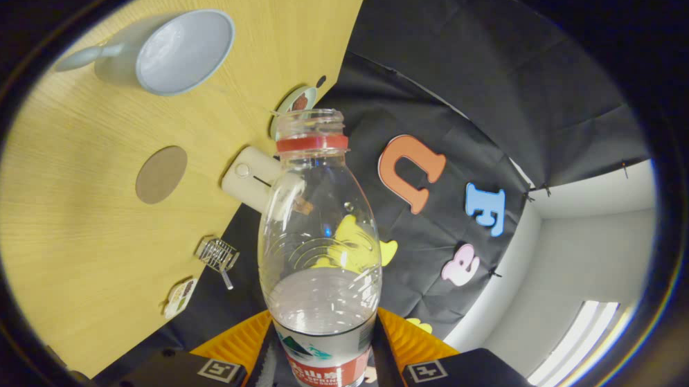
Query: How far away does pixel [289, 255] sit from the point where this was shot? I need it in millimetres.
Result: around 88 millimetres
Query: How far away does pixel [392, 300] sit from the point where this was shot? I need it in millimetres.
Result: around 899 millimetres
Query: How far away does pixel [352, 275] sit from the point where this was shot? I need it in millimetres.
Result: around 90 millimetres
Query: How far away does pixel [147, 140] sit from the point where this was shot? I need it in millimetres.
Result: around 189 millimetres
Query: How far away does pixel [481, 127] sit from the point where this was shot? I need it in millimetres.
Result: around 979 millimetres
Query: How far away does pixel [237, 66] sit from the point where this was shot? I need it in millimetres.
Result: around 266 millimetres
